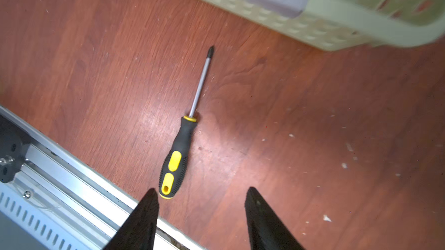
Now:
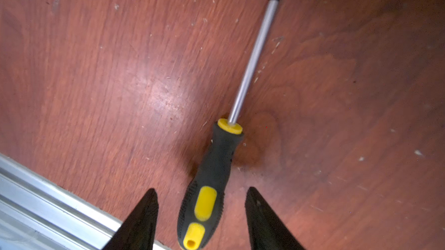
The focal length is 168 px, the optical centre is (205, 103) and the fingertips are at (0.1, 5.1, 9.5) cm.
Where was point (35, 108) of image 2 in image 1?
[82, 110]
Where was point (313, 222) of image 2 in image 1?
[244, 184]
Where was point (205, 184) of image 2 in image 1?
[175, 150]
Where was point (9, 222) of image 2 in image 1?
[46, 193]
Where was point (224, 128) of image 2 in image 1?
[186, 119]
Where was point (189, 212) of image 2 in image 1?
[165, 167]
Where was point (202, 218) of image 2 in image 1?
[172, 170]
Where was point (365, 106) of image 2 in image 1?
[259, 109]
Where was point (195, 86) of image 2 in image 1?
[173, 98]
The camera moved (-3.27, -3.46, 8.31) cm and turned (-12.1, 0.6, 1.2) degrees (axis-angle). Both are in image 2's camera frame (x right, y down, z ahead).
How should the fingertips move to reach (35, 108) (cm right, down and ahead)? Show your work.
Match in image 1: (82, 110)
Lens distortion: small
Corrected for the turn = (82, 110) rotated by (12.1, -0.6, -1.2) degrees = (78, 77)
Parallax in x = 78 - 35 = 43 px
Pixels from centre = 78 - 205 = -127 px
Depth = (focal length · move right - pixels from centre · move ahead) / parallax = (168 · (-3.27) - (-127) · 8.31) / 43 = (-549.36 - (-1055.37)) / 43 = 506.01 / 43 = 11.8 cm
Right of the camera = (x - centre x) · depth / focal length = (35 - 205) · 11.8 / 168 = -11.9 cm
Down from the camera = (y - centre y) · depth / focal length = (108 - 103) · 11.8 / 168 = 0.4 cm
From the fingertips = (right, down, depth) - fingertips = (-11.9, 0.4, 11.8) - (0.1, 5.1, 9.5) = (-12.0, -4.7, 2.3) cm
Between the fingers? no
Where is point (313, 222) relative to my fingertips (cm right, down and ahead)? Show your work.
Match in image 1: (244, 184)
Lens distortion: small
Corrected for the turn = (244, 184) rotated by (12.1, -0.6, -1.2) degrees = (241, 143)
Parallax in y = 143 - 222 = -79 px
Pixels from centre = 143 - 103 = 40 px
Depth = (focal length · move down - pixels from centre · move ahead) / parallax = (168 · (-3.46) - 40 · 8.31) / (-79) = (-581.28 - 332.4) / (-79) = -913.68 / (-79) = 11.6 cm
Right of the camera ≈ 7.4 cm
Down from the camera ≈ 7.6 cm
From the fingertips = (right, down, depth) - fingertips = (7.4, 7.6, 11.6) - (0.1, 5.1, 9.5) = (7.3, 2.5, 2.1) cm
Between the fingers? no
